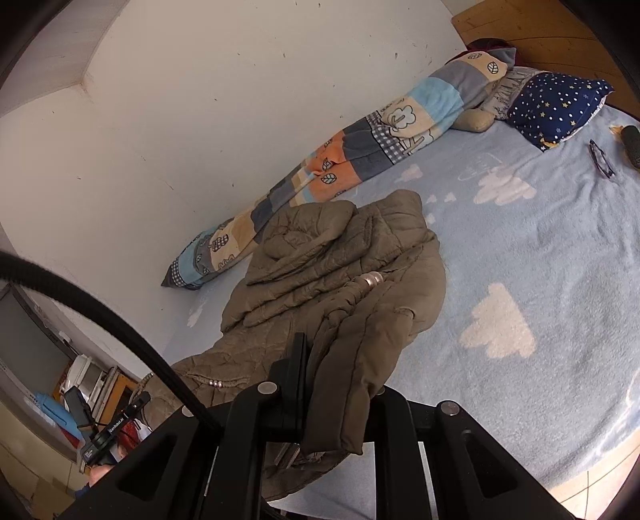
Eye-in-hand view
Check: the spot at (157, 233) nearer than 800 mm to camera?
no
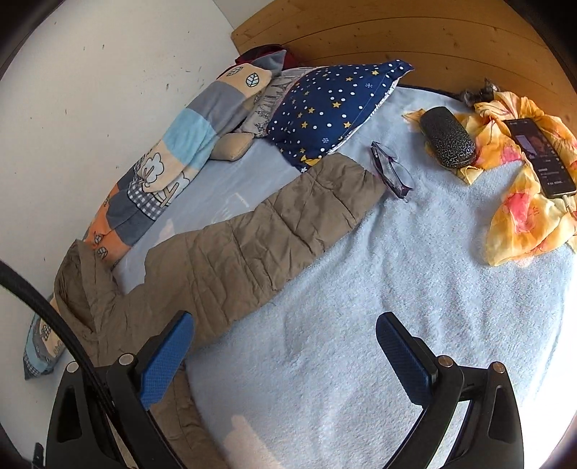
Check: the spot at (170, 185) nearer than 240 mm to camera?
no
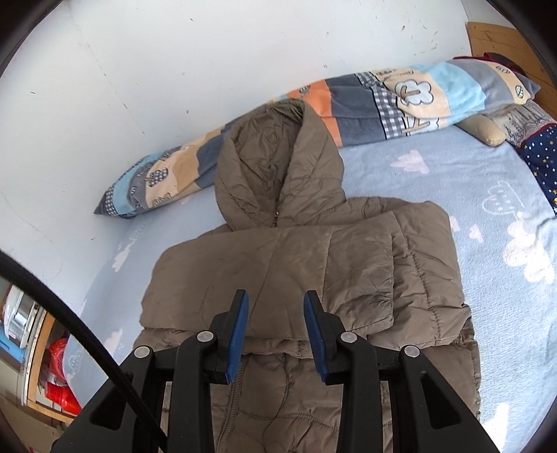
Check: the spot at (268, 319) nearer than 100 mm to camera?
no
